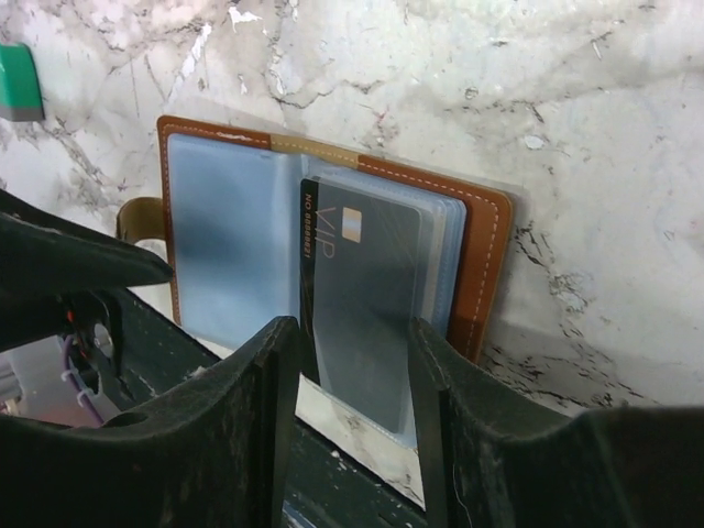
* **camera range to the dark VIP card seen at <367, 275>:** 162 mm
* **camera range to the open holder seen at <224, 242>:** 202 mm
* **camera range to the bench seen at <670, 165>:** 107 mm
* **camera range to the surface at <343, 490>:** 230 mm
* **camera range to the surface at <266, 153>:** 180 mm
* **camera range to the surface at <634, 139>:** 111 mm
